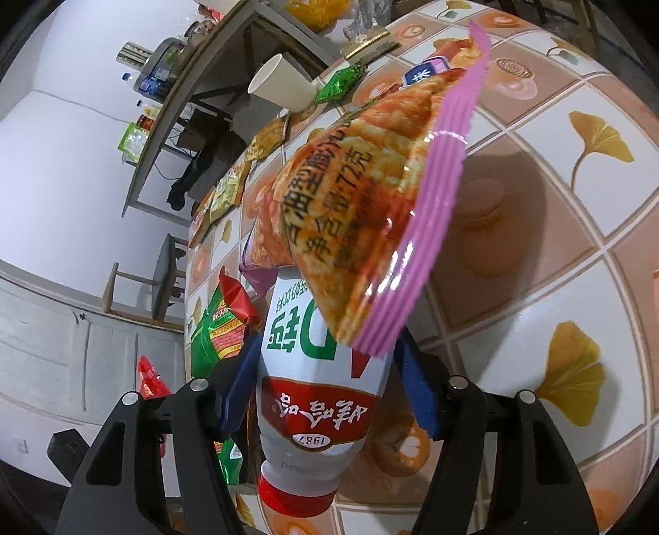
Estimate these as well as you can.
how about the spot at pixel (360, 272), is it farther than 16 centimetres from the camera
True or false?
false
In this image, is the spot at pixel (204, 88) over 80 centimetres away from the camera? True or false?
true
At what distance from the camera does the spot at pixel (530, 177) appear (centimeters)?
Around 10.2 centimetres.
